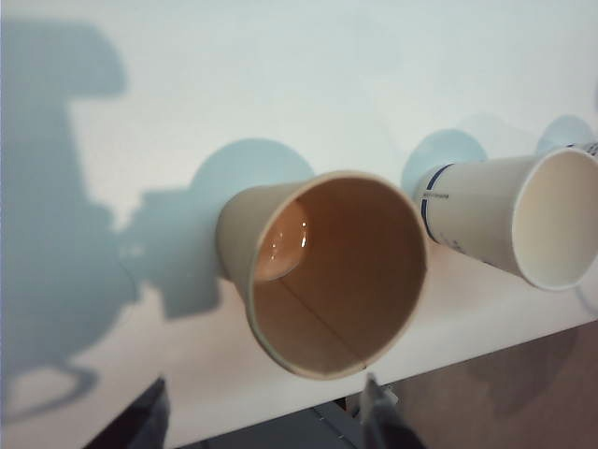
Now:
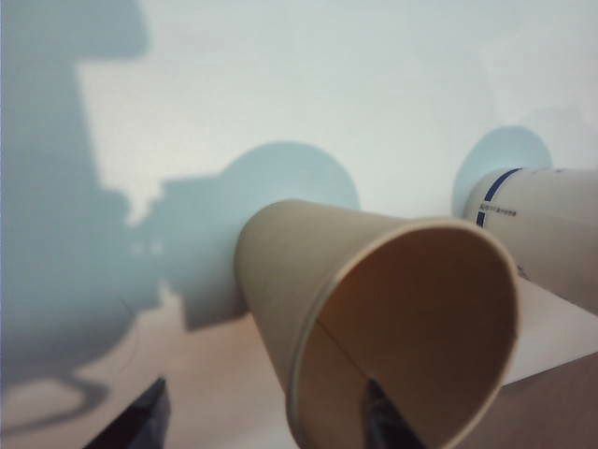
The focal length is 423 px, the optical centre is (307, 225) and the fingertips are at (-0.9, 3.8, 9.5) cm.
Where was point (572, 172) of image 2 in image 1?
[493, 160]
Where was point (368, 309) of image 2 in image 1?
[325, 272]
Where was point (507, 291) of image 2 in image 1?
[415, 232]
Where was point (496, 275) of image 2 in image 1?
[406, 220]
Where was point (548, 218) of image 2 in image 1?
[470, 196]
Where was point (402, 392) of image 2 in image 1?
[346, 325]
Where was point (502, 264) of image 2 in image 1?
[408, 209]
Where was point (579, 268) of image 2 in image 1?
[493, 232]
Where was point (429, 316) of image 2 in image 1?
[368, 267]
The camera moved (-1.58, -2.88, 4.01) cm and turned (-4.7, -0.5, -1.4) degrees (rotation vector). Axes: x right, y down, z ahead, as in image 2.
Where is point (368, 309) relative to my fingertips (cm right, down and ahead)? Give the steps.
Match in image 1: (325, 272)
Lens distortion: small
Without the rotation = (325, 272) rotated by (4.7, 0.5, 1.4) degrees = (328, 238)
Parallax in y = 238 - 309 = -71 px
Pixels from centre = 238 - 225 = 13 px
Depth = (focal length * move down - pixels from centre * move ahead) / parallax = (423 * (-2.88) - 13 * 4.01) / (-71) = (-1218.24 - 52.13) / (-71) = -1270.37 / (-71) = 17.9 cm
Right of the camera = (x - centre x) * depth / focal length = (368 - 307) * 17.9 / 423 = 2.6 cm
Down from the camera = (y - centre y) * depth / focal length = (309 - 225) * 17.9 / 423 = 3.6 cm
From the fingertips = (right, down, depth) - fingertips = (2.6, 3.6, 17.9) - (-0.9, 3.8, 9.5) = (3.5, -0.2, 8.4) cm
Is that point where the fingertips would close? no
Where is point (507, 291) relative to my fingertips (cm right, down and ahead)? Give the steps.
Match in image 1: (415, 232)
Lens distortion: small
Without the rotation = (415, 232) rotated by (4.7, 0.5, 1.4) degrees = (419, 200)
Parallax in y = 200 - 291 = -91 px
Pixels from centre = 200 - 225 = -25 px
Depth = (focal length * move down - pixels from centre * move ahead) / parallax = (423 * (-2.88) - (-25) * 4.01) / (-91) = (-1218.24 - (-100.25)) / (-91) = -1117.99 / (-91) = 12.3 cm
Right of the camera = (x - centre x) * depth / focal length = (507 - 307) * 12.3 / 423 = 5.8 cm
Down from the camera = (y - centre y) * depth / focal length = (291 - 225) * 12.3 / 423 = 1.9 cm
From the fingertips = (right, down, depth) - fingertips = (5.8, 1.9, 12.3) - (-0.9, 3.8, 9.5) = (6.7, -1.9, 2.8) cm
Is that point where the fingertips would close? no
